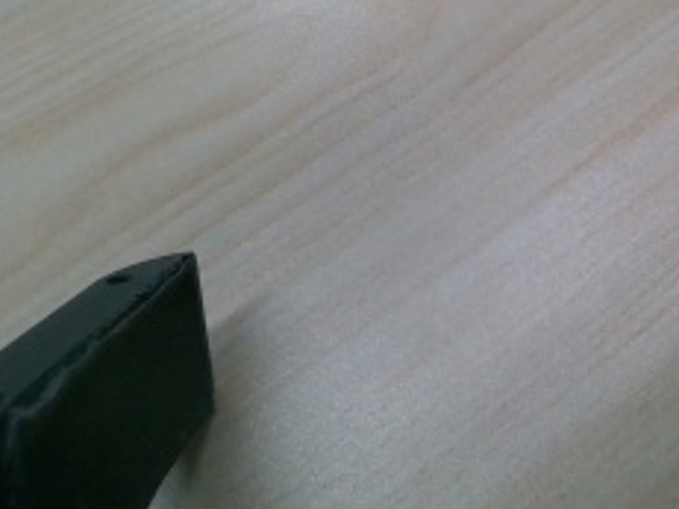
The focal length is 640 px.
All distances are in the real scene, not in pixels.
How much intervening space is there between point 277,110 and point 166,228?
0.030 meters

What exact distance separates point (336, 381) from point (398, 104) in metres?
0.054

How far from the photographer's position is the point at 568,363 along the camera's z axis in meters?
0.097

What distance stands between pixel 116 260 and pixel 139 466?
51 mm

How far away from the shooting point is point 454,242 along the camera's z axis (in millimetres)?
109

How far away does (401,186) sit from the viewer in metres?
0.115

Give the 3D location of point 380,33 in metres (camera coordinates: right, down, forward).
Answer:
(0.009, -0.045, 0.131)

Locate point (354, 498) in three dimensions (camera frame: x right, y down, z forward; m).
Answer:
(0.002, 0.035, 0.095)

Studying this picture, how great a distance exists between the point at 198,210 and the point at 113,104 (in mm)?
32

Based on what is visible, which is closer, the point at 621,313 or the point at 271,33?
the point at 621,313

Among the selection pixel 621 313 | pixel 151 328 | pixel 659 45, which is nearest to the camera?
pixel 151 328

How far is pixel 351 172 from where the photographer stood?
118 mm

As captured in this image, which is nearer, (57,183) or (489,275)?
(489,275)

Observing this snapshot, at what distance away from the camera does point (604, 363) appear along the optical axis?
96 millimetres

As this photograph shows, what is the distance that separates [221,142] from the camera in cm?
12.5

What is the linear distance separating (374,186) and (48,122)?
6.6 cm

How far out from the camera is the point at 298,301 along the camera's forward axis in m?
0.109

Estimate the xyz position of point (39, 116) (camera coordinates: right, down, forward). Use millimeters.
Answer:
(-57, -27, 134)

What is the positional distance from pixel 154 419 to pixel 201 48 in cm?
8.5

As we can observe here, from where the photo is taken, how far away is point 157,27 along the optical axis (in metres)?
0.140

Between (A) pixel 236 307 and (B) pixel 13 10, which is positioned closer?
(A) pixel 236 307

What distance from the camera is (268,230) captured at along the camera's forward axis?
0.379 ft

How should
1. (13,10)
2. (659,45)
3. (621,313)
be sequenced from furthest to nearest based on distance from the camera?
(13,10) → (659,45) → (621,313)
